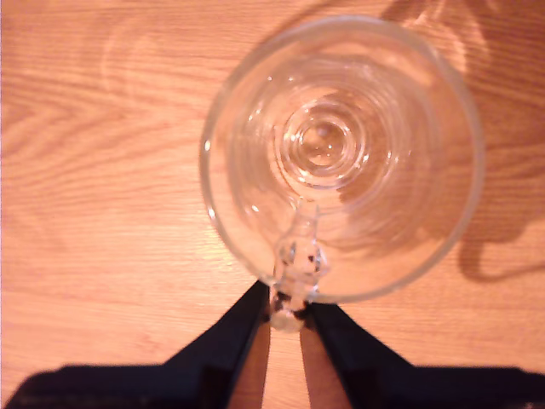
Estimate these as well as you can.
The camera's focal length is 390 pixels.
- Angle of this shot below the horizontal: 76°
